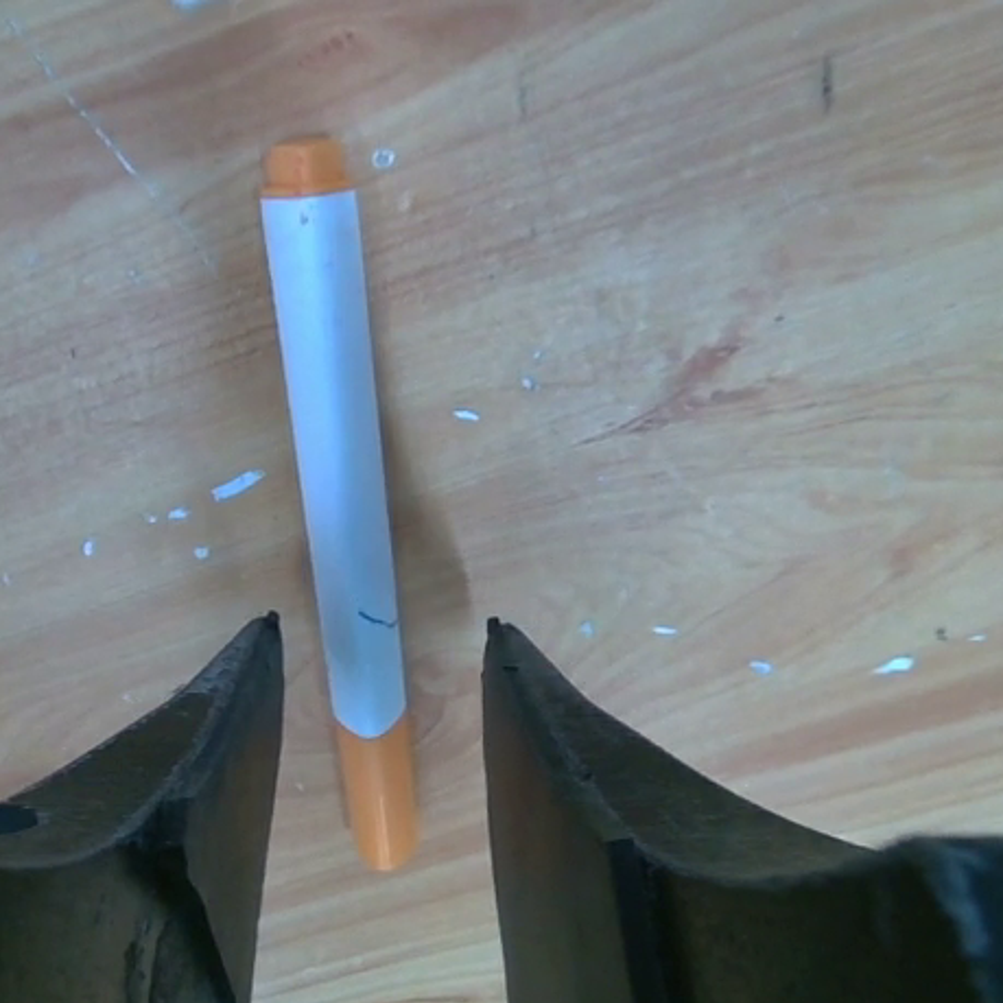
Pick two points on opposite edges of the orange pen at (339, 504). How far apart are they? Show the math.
Real size ≈ 1.4 cm
Edge pixels: (301, 508), (388, 500)
Size in pixels = √((388 - 301)² + (508 - 500)²) = 87 px
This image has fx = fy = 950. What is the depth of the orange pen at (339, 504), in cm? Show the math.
Depth = focal length · real size / size in pixels = 950 · 1.4 / 87 = 15.3 cm
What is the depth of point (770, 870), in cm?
6.2
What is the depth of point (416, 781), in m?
0.177
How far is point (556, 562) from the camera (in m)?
0.161
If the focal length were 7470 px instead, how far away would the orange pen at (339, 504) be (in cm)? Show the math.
Depth = focal length · real size / size in pixels = 7470 · 1.4 / 87 = 120.2 cm
